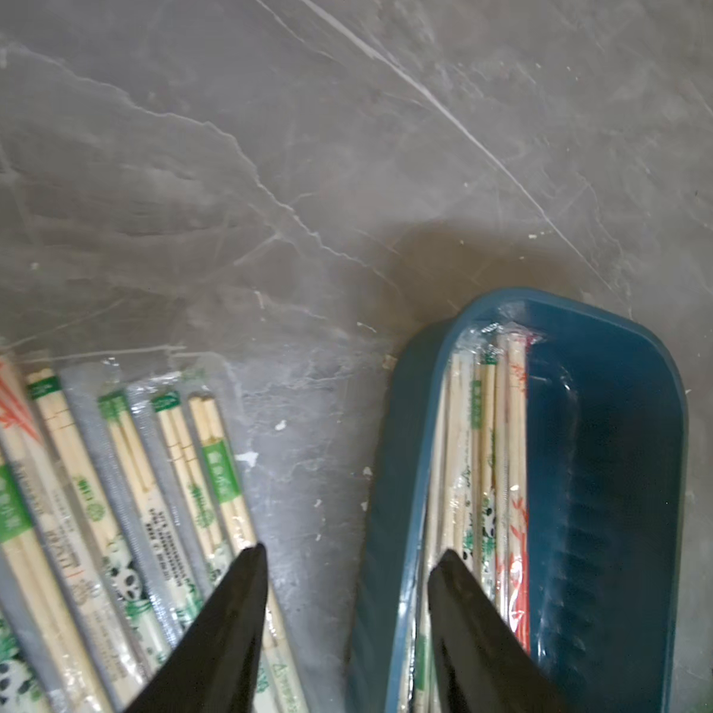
Prompt: Determine how far the end effector tips are from the storage box at column 600, row 320. No need to be exact.
Response: 17 cm

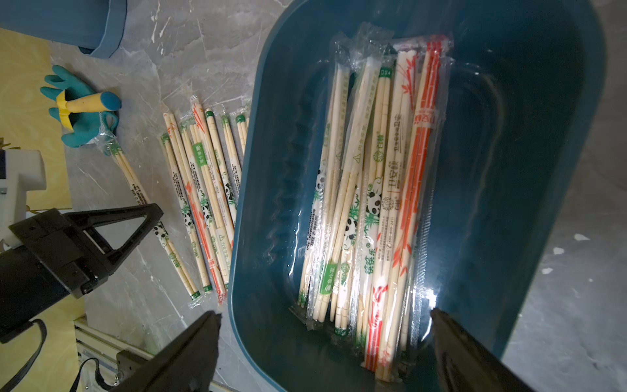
Prompt: Determine how far the end effector tips are from the storage box at column 271, row 135. No need to be exact.
Response: 12 cm

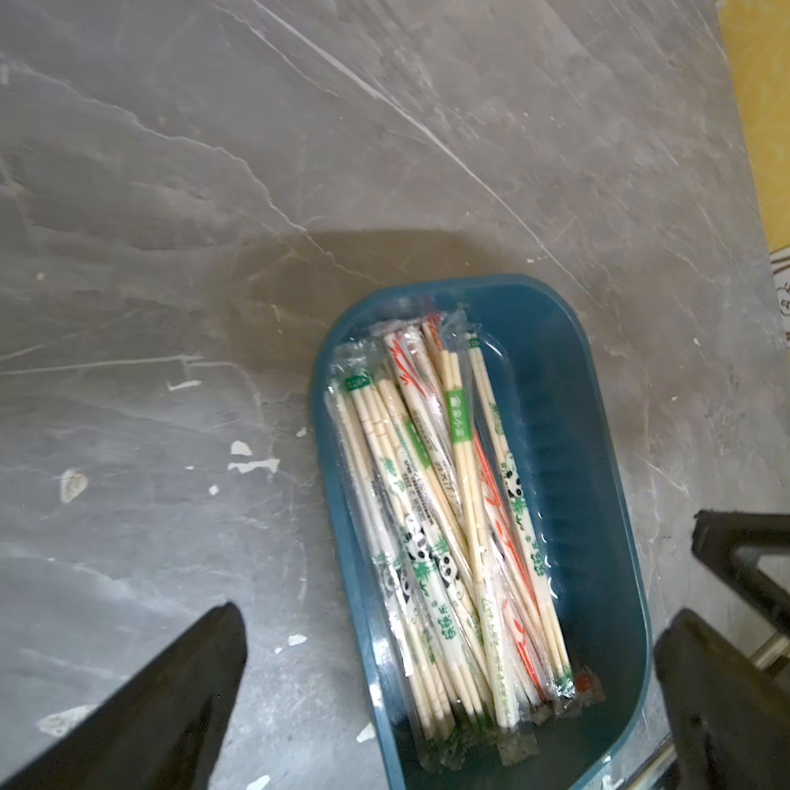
Prompt: Determine how far the end effector tips are from the box at column 580, row 422. No need to be exact.
Response: 19 cm

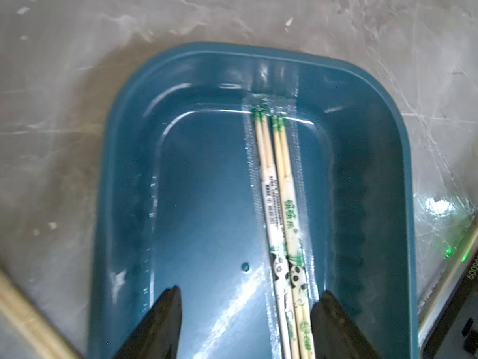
Prompt: Determine how far the end effector tips are from the dark teal plastic tray at column 124, row 188. No need to be exact.
Response: 8 cm

